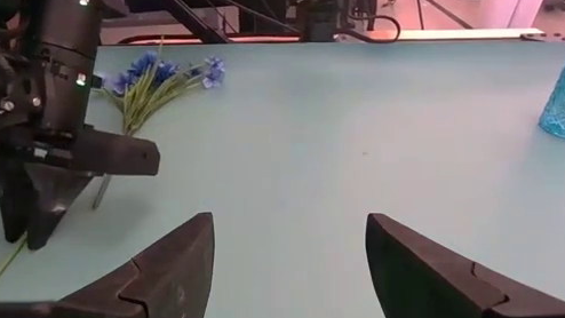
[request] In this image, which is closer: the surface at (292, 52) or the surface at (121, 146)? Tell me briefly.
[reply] The surface at (121, 146) is closer to the camera.
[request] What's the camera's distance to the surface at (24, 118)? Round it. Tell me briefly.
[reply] Maybe 22 centimetres.
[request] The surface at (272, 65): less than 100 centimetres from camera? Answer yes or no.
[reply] yes
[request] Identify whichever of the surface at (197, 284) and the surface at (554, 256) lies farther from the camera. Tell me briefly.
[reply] The more distant is the surface at (554, 256).
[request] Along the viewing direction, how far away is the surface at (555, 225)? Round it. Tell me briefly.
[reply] Around 31 centimetres.
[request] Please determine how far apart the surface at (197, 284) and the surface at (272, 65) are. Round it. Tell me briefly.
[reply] They're about 50 centimetres apart.
